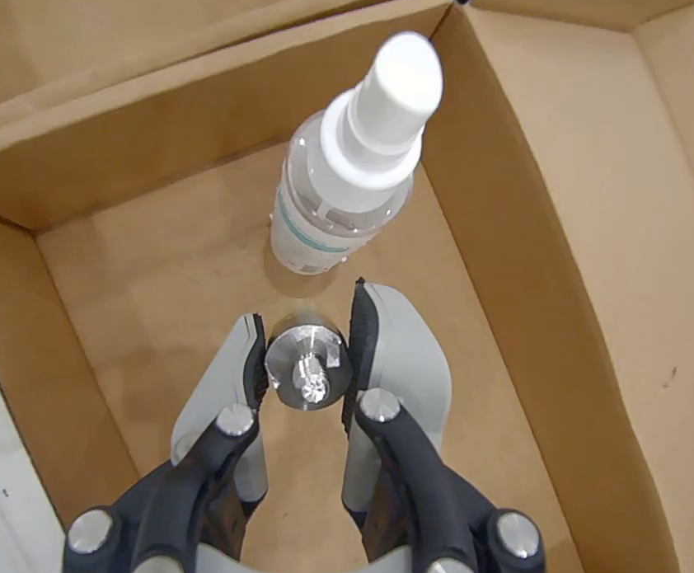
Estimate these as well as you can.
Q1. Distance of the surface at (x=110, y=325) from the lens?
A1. 18.6 cm

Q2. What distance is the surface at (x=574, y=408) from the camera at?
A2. 19.6 cm

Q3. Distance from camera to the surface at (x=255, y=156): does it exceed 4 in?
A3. Yes

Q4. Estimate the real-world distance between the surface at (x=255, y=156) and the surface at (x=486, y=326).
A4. 15.9 cm

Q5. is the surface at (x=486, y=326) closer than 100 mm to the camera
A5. No

